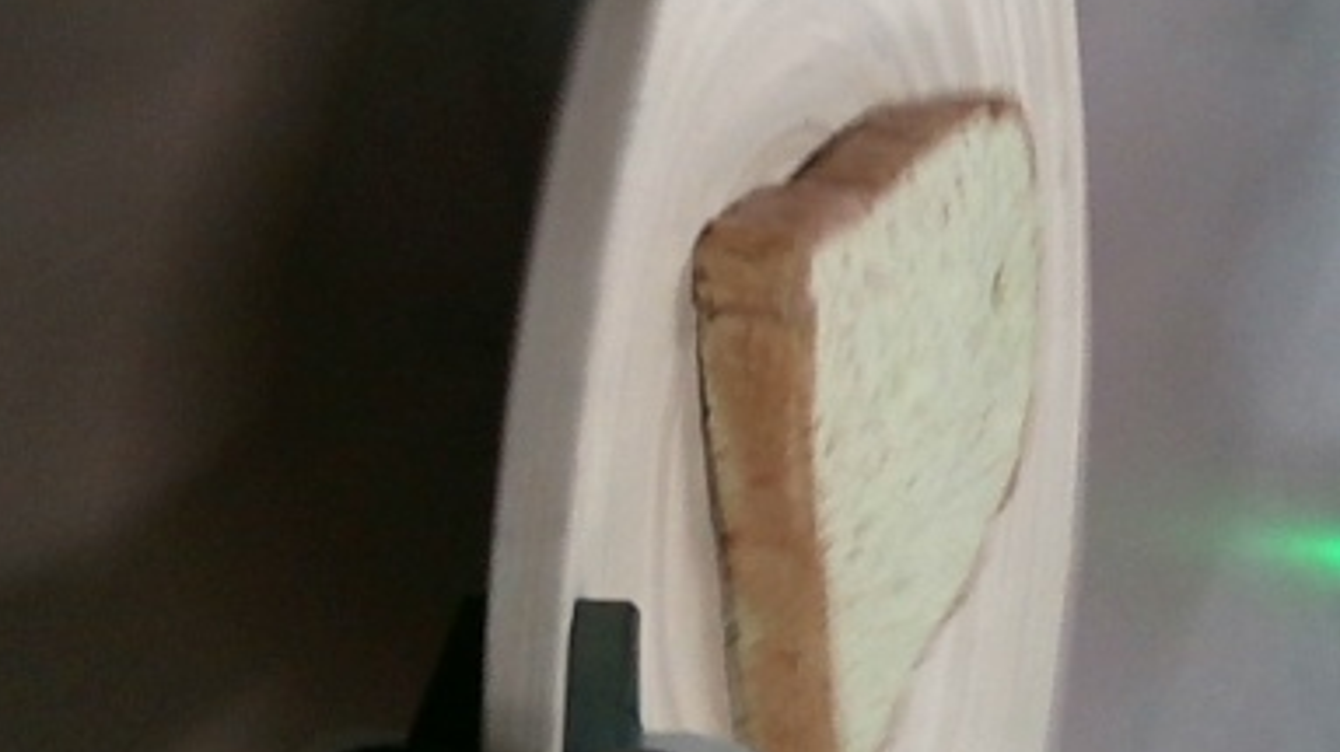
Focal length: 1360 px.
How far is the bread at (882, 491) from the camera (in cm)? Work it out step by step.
Physical span ~ 11.3 cm
Opposite edges: (854, 121), (900, 710)
Span in pixels = sqrt((900 - 854)**2 + (710 - 121)**2) = 591 px
Distance = focal length * physical span / span in pixels = 1360 * 11.3 / 591 = 26.0 cm
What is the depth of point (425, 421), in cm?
22.4
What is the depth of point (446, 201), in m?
0.23
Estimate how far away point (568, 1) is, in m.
0.25
